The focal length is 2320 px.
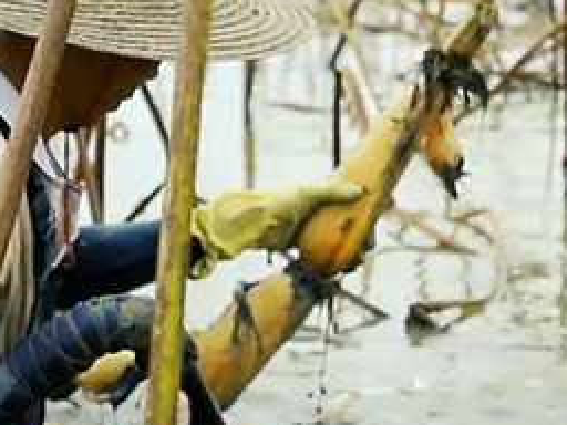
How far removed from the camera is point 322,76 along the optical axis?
7119 millimetres

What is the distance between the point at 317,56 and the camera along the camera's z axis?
7.40 m

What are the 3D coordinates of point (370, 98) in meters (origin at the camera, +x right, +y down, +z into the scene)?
(0.20, -0.26, 5.30)

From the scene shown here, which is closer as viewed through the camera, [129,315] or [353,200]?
[129,315]

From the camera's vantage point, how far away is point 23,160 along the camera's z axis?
6.02 feet

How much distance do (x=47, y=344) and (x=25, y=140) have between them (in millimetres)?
1161

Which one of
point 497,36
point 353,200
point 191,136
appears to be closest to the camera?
point 191,136

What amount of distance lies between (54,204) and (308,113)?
3284 mm

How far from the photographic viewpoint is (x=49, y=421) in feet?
13.2

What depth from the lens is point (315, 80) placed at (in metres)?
7.01

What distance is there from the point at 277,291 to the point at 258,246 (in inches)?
5.6

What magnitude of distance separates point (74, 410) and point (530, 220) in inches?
63.0

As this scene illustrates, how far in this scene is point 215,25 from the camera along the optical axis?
312cm

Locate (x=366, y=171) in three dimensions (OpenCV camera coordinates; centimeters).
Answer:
(13, -6, 358)

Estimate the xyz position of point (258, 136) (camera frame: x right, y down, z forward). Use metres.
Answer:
(-0.07, -0.20, 6.19)

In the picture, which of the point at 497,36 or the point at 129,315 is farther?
the point at 497,36

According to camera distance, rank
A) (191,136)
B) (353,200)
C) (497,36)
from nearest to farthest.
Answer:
(191,136)
(353,200)
(497,36)

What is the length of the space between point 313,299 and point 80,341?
773mm

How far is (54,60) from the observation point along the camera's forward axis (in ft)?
6.02

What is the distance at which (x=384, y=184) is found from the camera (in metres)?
3.58

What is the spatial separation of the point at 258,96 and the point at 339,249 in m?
3.15

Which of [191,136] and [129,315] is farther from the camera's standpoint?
[129,315]

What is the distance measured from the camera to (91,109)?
123 inches
